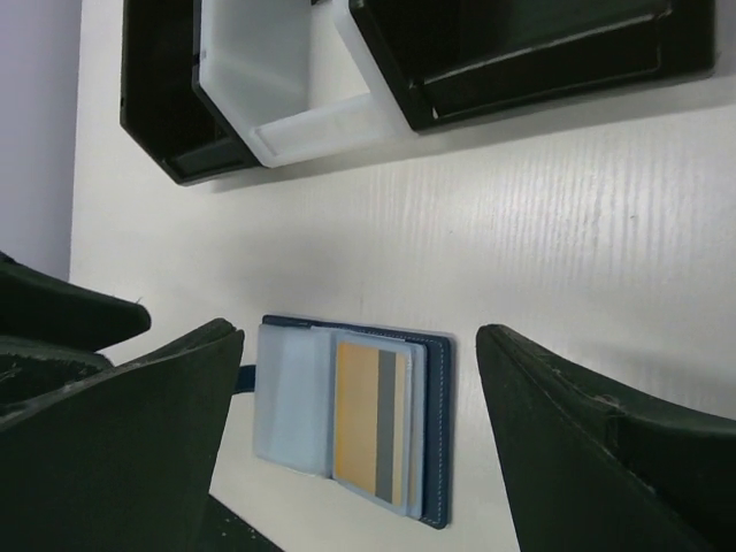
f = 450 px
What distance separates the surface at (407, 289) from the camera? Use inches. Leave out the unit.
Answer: 10.3
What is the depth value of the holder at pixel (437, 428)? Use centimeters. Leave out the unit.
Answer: 24.0
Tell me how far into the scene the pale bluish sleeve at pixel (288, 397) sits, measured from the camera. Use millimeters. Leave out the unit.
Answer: 301
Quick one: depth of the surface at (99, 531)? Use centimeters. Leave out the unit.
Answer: 7.4
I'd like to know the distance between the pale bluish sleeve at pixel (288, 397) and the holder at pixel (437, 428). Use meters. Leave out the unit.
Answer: 0.109
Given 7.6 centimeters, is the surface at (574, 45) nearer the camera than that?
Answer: No.
